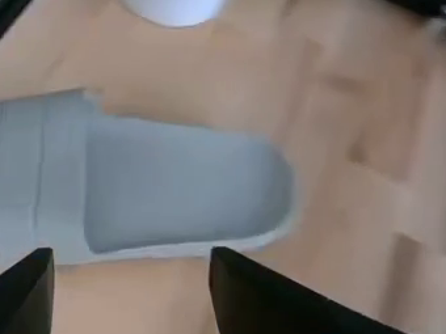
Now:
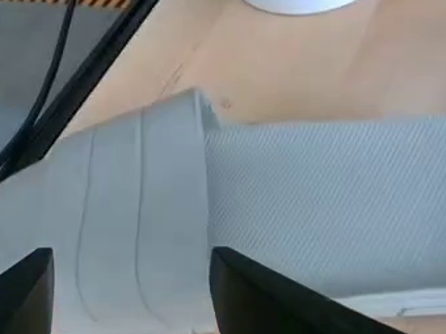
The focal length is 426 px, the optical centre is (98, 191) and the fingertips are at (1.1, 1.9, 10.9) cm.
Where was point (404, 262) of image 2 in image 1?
[201, 223]
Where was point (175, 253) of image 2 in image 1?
[61, 211]
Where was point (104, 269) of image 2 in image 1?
[10, 220]
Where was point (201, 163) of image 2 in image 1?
[83, 147]
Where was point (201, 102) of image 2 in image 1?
[87, 101]
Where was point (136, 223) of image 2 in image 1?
[36, 189]
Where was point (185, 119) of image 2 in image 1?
[75, 113]
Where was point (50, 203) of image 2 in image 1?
out of view
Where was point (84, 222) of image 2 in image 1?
out of view
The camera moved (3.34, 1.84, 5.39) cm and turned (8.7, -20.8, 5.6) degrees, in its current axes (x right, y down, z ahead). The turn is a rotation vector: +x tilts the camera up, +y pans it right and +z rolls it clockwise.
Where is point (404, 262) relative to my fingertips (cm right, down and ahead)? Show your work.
In image 1: (201, 223)
Lens distortion: small
Corrected for the turn = (201, 223) rotated by (-8.7, 20.8, -5.6) degrees = (402, 281)
Disparity in y = 281 - 262 = 19 px
Pixels from centre = 281 - 191 = 90 px
Depth = (focal length * move down - pixels from centre * move ahead) / disparity = (426 * 1.84 - 90 * 5.39) / 19 = (783.84 - 485.1) / 19 = 298.74 / 19 = 15.7 cm
Right of the camera ≈ 11.5 cm
Down from the camera ≈ 2.7 cm
From the fingertips = (right, down, depth) - fingertips = (11.5, 2.7, 15.7) - (1.1, 1.9, 10.9) = (10.4, 0.8, 4.8) cm
Between the fingers? no
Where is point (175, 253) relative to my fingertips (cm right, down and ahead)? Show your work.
In image 1: (61, 211)
Lens distortion: small
Corrected for the turn = (61, 211) rotated by (-8.7, 20.8, -5.6) degrees = (225, 275)
Disparity in x = 225 - 175 = 50 px
Pixels from centre = 225 - 98 = 127 px
Depth = (focal length * move right - pixels from centre * move ahead) / disparity = (426 * 3.34 - 127 * 5.39) / 50 = (1422.84 - 684.53) / 50 = 738.31 / 50 = 14.8 cm
Right of the camera = (x - centre x) * depth / focal length = (175 - 98) * 14.8 / 426 = 2.7 cm
Down from the camera = (y - centre y) * depth / focal length = (253 - 191) * 14.8 / 426 = 2.2 cm
From the fingertips = (right, down, depth) - fingertips = (2.7, 2.2, 14.8) - (1.1, 1.9, 10.9) = (1.6, 0.3, 3.9) cm
Between the fingers? no
